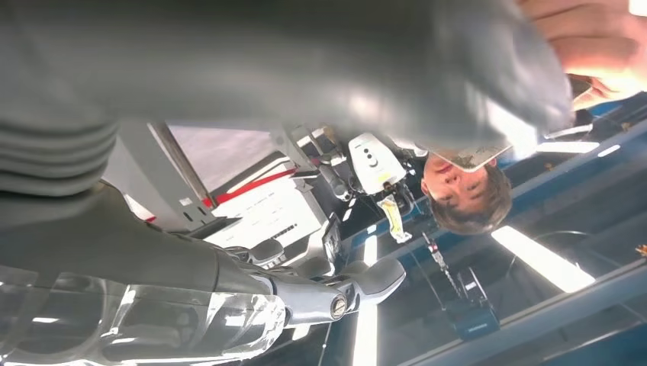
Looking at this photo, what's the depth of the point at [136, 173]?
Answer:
about 1256 millimeters
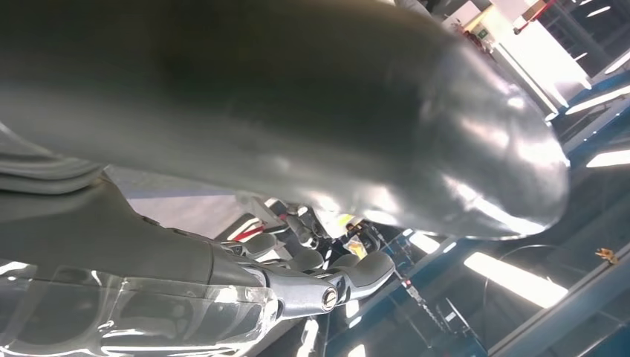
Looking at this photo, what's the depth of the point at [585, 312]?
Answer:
about 1984 millimeters
